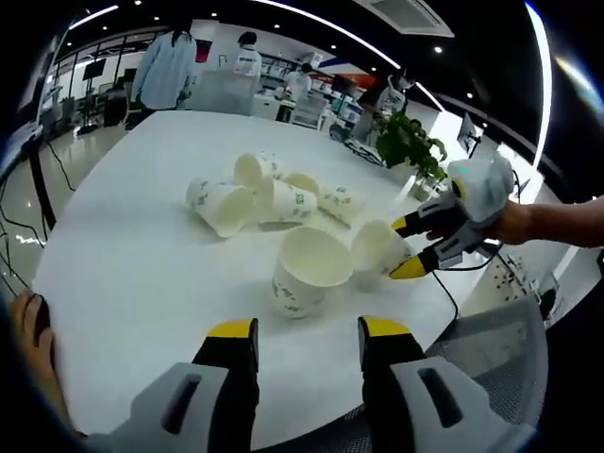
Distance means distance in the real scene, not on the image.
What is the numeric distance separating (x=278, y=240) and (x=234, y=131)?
1.861ft

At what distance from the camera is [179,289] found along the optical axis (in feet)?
0.598

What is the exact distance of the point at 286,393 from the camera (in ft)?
0.455

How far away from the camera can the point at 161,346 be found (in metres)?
0.126

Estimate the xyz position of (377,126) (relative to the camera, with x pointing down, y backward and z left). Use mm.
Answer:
(-452, -780, -320)

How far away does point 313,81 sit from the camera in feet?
14.163

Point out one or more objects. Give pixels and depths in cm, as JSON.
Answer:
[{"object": "green plant", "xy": [408, 142], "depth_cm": 67.1}, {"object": "round white counter", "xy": [142, 245], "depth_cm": 19.7}, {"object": "upright paper cup", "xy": [307, 274], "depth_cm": 16.5}]

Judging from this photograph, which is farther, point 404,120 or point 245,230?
point 404,120

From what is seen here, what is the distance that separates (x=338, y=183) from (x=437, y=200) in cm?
34.2

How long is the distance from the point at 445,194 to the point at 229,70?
2.313 meters

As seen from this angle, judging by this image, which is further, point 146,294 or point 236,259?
point 236,259

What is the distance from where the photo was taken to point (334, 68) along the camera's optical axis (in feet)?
14.056

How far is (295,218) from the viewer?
0.312 meters

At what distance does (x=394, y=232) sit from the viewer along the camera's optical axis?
235mm

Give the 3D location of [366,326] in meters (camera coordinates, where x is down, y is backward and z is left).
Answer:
(0.054, -0.097, -0.033)

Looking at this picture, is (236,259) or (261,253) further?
(261,253)

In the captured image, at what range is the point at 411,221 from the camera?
0.857 feet

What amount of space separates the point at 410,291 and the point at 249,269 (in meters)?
0.267
